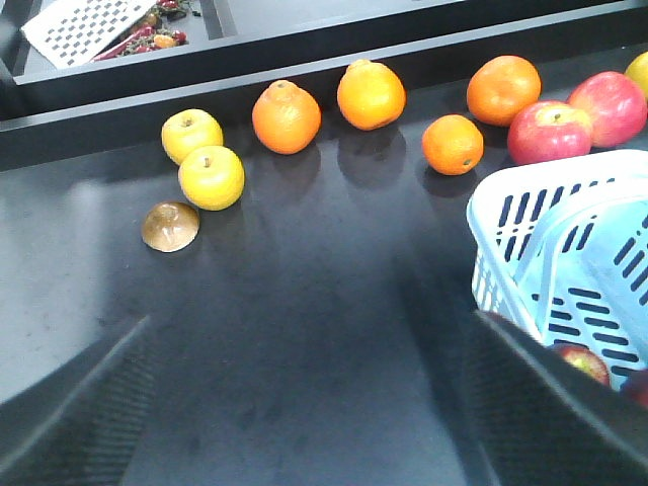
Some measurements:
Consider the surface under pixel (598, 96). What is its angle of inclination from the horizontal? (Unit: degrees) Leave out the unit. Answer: 30
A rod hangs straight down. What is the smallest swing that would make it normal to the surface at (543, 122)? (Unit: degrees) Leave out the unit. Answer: 17
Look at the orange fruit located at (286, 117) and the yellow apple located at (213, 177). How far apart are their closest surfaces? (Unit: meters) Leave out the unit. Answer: 0.057
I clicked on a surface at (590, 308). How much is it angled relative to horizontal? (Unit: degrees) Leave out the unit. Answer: 1
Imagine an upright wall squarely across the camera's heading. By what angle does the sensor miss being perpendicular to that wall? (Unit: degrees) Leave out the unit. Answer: 37
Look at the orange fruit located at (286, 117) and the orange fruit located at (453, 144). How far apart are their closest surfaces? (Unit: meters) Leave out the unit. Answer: 0.140
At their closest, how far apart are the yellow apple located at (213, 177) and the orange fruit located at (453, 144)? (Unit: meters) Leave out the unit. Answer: 0.230
